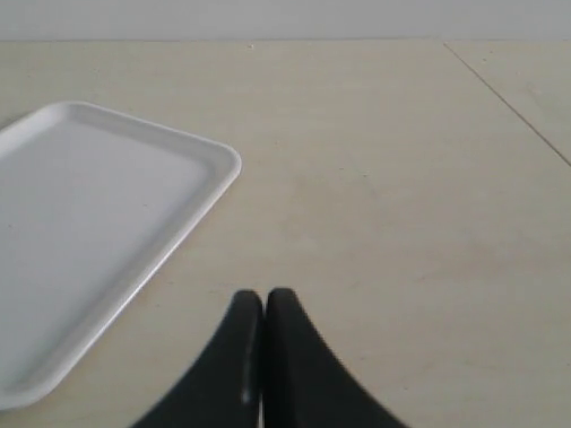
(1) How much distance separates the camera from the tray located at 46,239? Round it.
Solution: It's 36 centimeters away.
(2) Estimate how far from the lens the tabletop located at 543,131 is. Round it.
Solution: It's about 53 centimeters away.
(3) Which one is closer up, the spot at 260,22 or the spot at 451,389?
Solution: The spot at 451,389 is closer to the camera.
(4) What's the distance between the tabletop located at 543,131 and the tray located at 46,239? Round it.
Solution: 44 centimeters or so.
